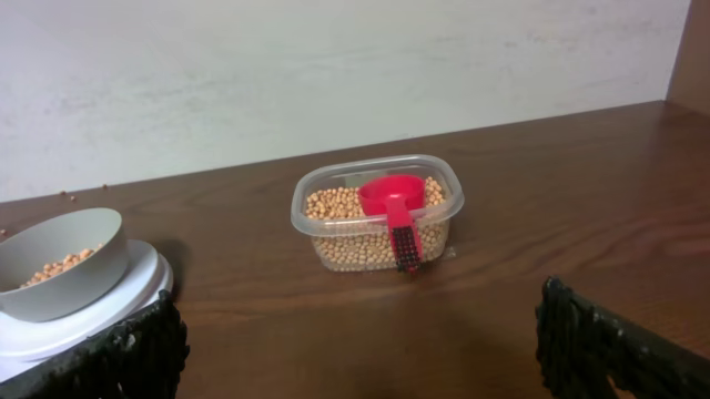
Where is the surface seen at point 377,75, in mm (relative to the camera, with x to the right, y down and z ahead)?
(41, -189, 557)

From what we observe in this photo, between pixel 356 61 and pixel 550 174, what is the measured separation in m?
0.316

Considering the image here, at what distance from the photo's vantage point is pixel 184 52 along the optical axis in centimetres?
52.2

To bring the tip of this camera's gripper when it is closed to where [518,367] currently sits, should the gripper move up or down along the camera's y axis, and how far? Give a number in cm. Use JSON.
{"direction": "down", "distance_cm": 8.4}

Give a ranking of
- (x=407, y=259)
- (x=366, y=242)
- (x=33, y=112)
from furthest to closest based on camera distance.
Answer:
(x=33, y=112) → (x=366, y=242) → (x=407, y=259)

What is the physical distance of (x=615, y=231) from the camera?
35.0 centimetres

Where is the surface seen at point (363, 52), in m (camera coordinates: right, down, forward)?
(0.018, -0.218, 0.539)

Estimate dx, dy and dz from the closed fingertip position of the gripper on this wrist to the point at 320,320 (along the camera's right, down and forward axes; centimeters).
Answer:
(-2.7, 7.2, 21.6)

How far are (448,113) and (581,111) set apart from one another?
23.2cm

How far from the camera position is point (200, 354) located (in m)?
0.299

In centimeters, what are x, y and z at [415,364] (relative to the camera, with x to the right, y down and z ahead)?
(4.7, 12.2, 26.3)

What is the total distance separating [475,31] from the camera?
533 mm

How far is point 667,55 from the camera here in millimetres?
568

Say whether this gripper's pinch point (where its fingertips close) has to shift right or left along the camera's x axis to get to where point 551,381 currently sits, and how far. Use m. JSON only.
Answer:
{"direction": "right", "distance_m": 0.048}

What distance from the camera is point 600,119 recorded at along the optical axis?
1.875 feet

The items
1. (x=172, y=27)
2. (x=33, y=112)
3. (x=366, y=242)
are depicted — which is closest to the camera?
(x=366, y=242)

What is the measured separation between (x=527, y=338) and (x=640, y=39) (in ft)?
1.815

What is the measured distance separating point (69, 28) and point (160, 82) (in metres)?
0.129

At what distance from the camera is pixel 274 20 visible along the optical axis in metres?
0.508

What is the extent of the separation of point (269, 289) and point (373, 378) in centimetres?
14.1

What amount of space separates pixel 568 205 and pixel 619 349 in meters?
0.382

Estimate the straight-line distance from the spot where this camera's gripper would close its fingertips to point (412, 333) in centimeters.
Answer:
21.0

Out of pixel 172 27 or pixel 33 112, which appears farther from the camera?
pixel 33 112

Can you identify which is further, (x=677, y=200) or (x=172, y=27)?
(x=172, y=27)

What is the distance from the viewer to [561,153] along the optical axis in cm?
49.6

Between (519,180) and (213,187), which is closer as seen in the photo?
(519,180)

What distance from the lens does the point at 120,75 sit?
0.533m
